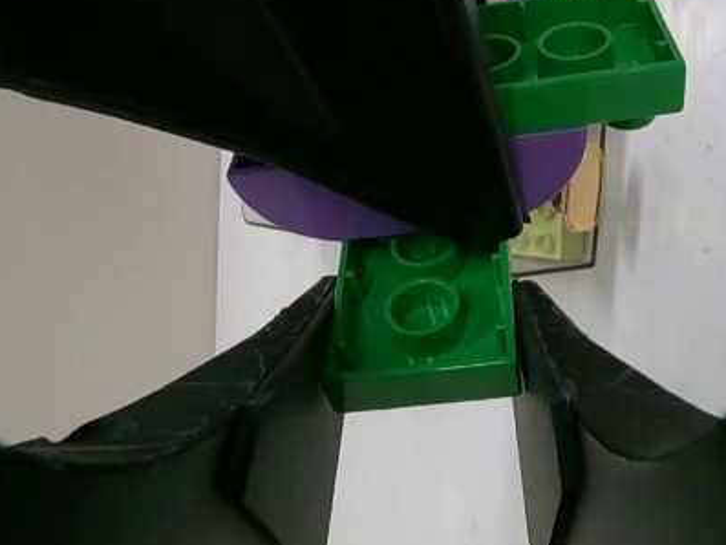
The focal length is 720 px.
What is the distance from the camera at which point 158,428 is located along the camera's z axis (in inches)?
3.12

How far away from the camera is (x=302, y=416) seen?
107 millimetres

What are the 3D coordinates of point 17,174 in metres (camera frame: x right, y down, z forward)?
(-0.232, -0.067, 0.511)

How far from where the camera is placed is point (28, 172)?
0.515m

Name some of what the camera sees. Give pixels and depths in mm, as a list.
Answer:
- green lego [423,337]: 118 mm

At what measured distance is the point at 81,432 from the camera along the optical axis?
81 mm

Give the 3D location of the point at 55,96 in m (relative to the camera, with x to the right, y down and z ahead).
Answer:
(-0.040, -0.023, 0.098)

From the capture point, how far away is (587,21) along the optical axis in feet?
0.408

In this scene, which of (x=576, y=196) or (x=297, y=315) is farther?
(x=576, y=196)

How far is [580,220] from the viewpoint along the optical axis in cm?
29.7

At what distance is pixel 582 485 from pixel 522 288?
7.2cm

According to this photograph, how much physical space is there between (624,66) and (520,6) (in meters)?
0.026

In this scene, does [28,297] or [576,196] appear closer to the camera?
[576,196]

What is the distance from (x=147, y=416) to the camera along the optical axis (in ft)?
0.279

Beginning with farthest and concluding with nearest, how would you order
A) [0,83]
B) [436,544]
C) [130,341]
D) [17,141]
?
[130,341]
[17,141]
[436,544]
[0,83]

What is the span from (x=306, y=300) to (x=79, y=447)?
6.5 cm

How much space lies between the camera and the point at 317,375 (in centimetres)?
11.7

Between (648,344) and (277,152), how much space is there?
10.03 inches
